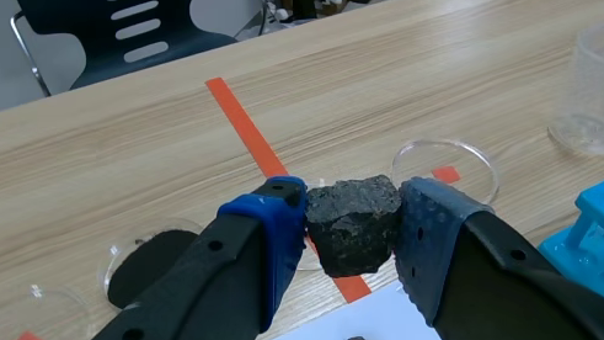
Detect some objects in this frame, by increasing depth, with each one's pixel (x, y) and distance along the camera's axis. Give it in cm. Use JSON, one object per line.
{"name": "black disc", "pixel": [154, 258], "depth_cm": 37.3}
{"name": "clear petri dish", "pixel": [126, 244], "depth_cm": 38.7}
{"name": "clear petri dish", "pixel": [464, 166], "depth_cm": 43.3}

